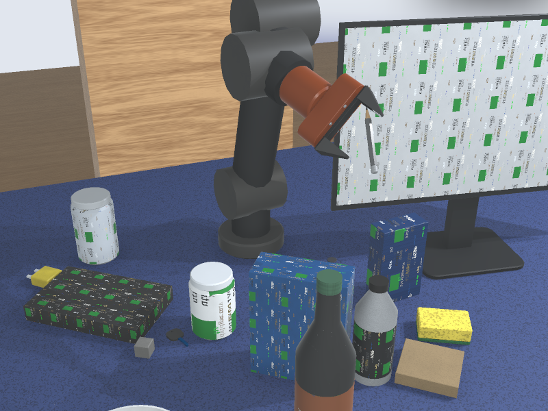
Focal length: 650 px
> What's the range from the camera to the surface at (308, 280)?
~94cm
> Pick the farther one: the surface at (385, 373) or the monitor at (447, 125).
the monitor at (447, 125)
> From the camera's point of view, which is nearer: the box at (100, 304) or the surface at (438, 236)?
the box at (100, 304)
> Please report the distance between the lens and the surface at (418, 283).
~123cm
> Taking the sponge at (443, 326) as the closer one, how much farther is the surface at (33, 272)?
~21cm
> Estimate the distance between the camera and the surface at (257, 347).
~102cm
> At what distance from the camera does the surface at (383, 212) appear?
~154cm
